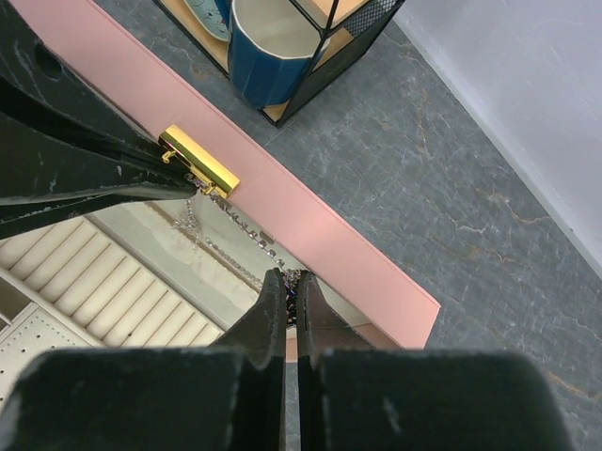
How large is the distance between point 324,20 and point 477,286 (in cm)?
35.8

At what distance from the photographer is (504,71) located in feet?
1.509

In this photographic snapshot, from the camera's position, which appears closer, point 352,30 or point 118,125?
point 118,125

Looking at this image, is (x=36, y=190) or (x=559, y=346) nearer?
(x=36, y=190)

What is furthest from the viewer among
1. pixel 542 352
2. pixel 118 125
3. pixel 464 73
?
pixel 464 73

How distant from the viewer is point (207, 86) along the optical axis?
0.398 m

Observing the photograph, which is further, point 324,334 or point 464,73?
point 464,73

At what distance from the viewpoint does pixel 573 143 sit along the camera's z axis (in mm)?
459

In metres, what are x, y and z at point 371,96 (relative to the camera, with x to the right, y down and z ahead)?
(0.089, -0.162, 0.456)

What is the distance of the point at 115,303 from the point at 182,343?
59 mm

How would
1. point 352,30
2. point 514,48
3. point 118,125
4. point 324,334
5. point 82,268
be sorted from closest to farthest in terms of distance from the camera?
1. point 324,334
2. point 118,125
3. point 82,268
4. point 352,30
5. point 514,48

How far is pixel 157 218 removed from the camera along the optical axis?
26.0cm

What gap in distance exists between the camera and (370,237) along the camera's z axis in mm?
423

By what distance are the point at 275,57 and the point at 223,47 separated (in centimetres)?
13.9

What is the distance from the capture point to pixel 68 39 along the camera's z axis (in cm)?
12.6

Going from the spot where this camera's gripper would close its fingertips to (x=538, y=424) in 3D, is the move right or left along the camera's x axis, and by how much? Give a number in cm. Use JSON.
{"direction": "right", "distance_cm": 2.2}

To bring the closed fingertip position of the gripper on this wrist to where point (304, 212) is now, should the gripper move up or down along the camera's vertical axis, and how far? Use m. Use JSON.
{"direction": "up", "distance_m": 0.026}

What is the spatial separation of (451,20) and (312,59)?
0.284 metres

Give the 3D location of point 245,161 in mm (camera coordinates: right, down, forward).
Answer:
(-20, -25, 139)

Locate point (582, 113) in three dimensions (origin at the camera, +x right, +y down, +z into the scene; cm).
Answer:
(33.4, -13.4, 42.9)

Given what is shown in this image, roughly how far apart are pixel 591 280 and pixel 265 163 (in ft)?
1.872

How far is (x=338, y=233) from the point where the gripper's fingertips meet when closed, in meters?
0.025

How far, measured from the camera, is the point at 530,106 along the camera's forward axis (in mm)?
466

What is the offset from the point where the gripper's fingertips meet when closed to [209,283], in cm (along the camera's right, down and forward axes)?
(-6.7, 2.3, 13.4)

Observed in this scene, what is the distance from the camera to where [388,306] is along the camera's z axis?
0.475 feet

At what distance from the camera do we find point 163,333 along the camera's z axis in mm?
281
